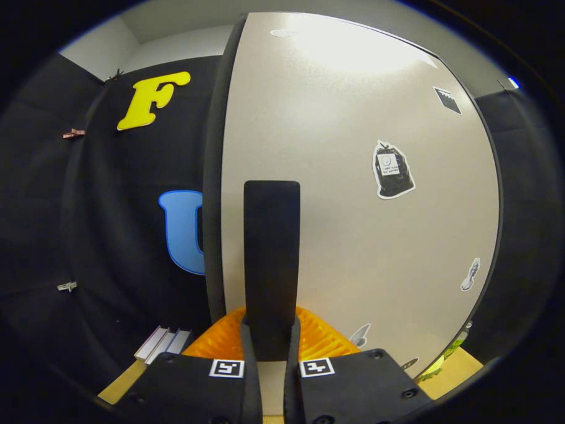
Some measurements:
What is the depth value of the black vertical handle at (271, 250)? 4.0 inches
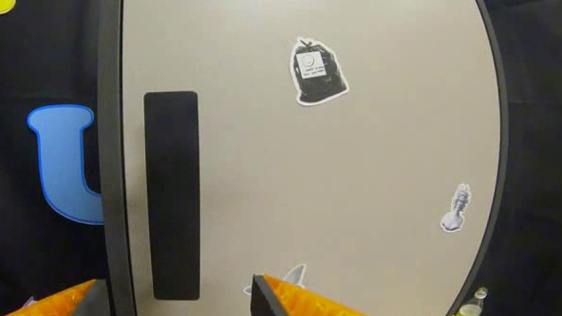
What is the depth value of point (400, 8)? 8.9 inches
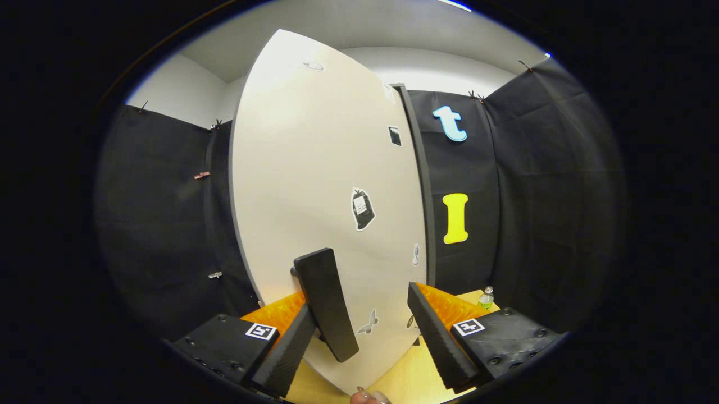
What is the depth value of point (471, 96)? 31.6 inches
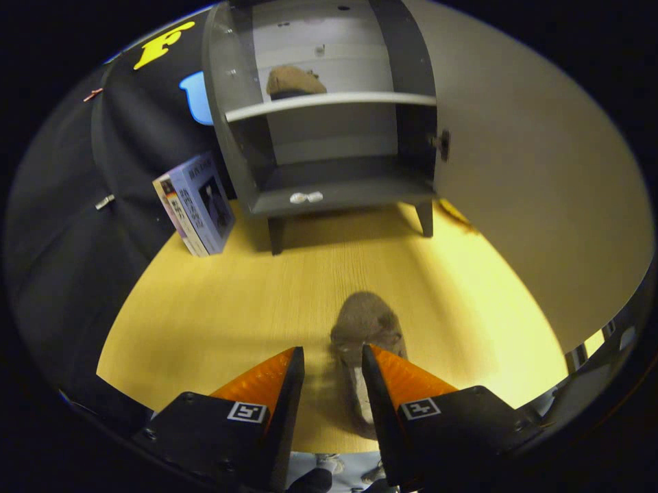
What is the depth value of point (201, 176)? 16.9 inches
